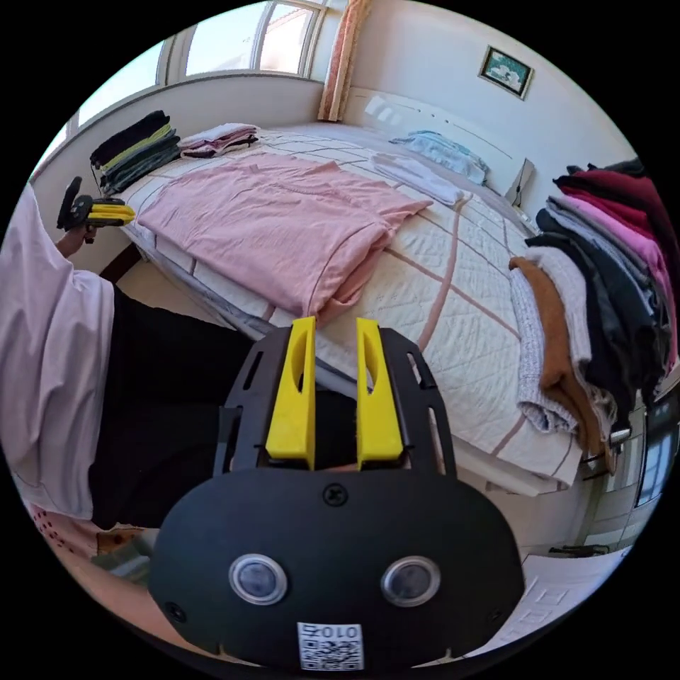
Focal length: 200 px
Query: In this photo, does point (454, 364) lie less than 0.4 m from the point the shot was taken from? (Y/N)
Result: Y
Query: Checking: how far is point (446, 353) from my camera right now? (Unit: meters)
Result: It's roughly 0.189 m from the lens.
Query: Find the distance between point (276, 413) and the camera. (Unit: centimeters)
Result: Depth: 6.9 cm.
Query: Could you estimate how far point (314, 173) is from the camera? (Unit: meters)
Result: That's 0.321 m.
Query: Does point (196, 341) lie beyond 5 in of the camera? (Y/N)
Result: Y
